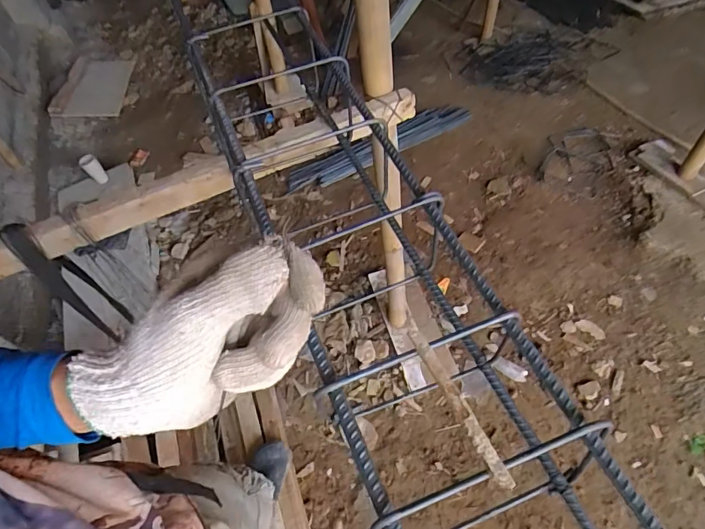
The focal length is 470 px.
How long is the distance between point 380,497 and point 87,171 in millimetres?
2403

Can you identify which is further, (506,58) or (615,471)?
(506,58)

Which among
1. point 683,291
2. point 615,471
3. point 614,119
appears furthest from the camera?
point 614,119

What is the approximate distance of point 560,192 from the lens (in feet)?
6.113

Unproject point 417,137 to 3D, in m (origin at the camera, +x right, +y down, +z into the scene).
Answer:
(0.295, -0.580, 2.126)

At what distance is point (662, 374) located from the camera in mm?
1439

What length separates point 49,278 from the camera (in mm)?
802

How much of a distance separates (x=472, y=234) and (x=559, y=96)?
0.948 meters

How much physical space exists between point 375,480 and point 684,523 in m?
1.275

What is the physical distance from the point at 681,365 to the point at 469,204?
0.900 meters

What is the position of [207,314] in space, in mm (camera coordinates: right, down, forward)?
(-77, 26, 246)

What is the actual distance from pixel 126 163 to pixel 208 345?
8.355ft

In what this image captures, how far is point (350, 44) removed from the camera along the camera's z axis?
8.040 feet

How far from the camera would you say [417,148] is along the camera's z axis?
2.081 metres

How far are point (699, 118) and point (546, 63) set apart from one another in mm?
741

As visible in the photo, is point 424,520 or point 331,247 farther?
point 331,247

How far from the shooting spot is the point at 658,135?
1.857 m

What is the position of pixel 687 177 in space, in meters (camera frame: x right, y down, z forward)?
(1.271, -0.329, 1.763)

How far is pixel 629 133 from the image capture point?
6.638 ft

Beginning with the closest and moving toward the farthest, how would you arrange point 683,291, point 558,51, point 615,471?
point 615,471, point 683,291, point 558,51

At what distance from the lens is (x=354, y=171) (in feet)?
6.668

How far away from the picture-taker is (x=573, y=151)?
1.930 metres

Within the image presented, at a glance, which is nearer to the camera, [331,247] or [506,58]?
[331,247]
